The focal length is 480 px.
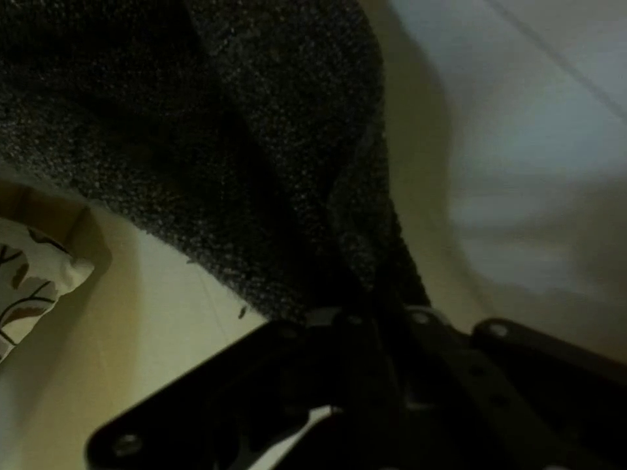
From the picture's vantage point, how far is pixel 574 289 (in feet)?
0.678

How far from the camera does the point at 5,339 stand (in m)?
0.333

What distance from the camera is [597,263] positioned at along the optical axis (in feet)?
0.662

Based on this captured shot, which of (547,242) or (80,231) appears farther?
(80,231)

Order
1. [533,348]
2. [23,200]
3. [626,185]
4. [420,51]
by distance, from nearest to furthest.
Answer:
1. [533,348]
2. [626,185]
3. [420,51]
4. [23,200]

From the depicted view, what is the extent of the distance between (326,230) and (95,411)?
1.323 feet

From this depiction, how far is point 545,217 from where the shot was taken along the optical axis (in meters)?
0.215

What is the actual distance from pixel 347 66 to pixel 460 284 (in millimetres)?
120

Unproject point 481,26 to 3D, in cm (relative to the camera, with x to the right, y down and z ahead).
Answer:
(7.9, -9.9, 23.4)

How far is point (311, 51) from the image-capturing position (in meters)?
0.172

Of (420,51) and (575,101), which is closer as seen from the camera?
(575,101)

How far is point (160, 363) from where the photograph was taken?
0.386 m

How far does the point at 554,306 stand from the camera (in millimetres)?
212

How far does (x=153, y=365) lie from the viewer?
1.288 ft

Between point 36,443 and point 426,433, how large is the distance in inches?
24.06

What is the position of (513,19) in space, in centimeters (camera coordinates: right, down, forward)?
(9.0, -9.8, 22.6)

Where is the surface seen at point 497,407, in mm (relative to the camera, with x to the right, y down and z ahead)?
(33, 31, 89)

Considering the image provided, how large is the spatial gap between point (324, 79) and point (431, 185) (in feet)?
0.321

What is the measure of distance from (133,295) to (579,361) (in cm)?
37.5

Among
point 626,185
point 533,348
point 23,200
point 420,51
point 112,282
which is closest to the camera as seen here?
point 533,348

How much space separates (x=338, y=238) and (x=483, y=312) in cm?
10.4

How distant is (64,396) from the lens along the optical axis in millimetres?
501

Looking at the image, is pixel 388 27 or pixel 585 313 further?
pixel 388 27
